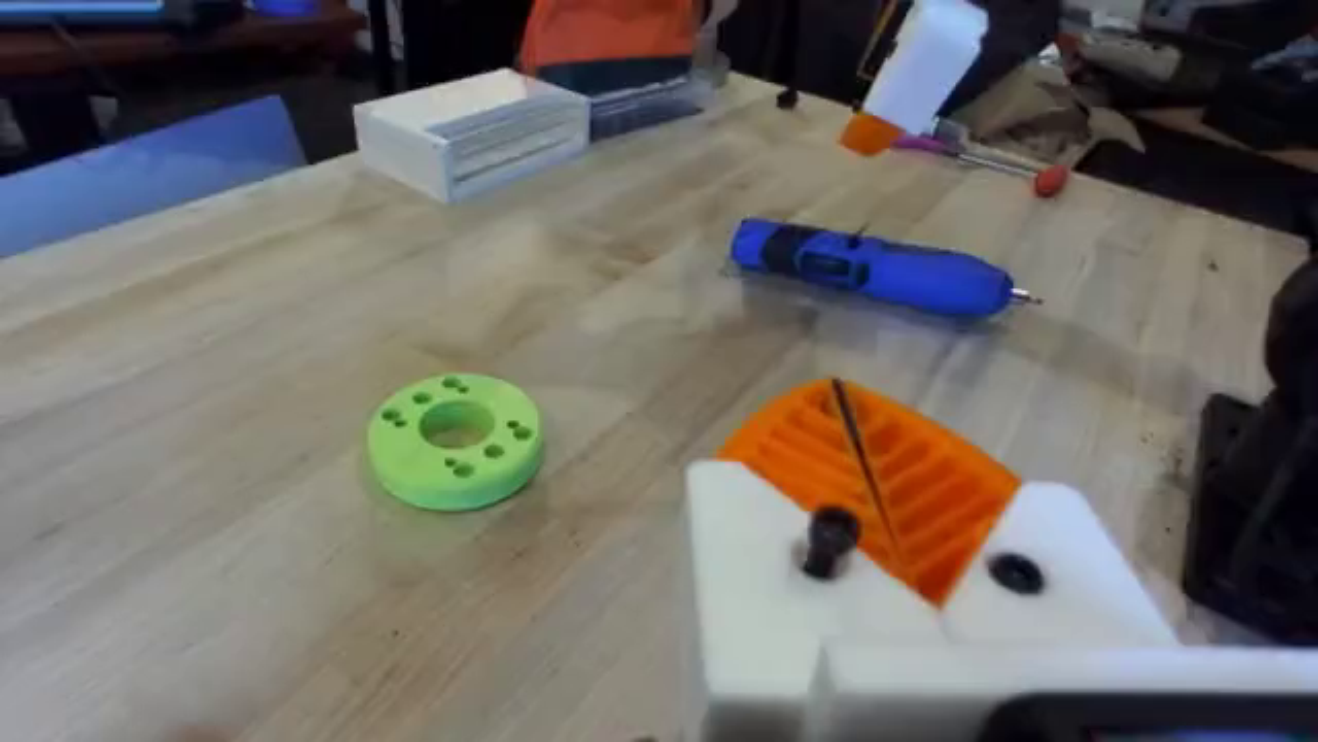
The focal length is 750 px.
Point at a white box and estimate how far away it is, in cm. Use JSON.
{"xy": [460, 135], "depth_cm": 62.4}
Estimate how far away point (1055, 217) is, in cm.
72.6
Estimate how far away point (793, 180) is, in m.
0.74
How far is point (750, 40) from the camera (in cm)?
147.9
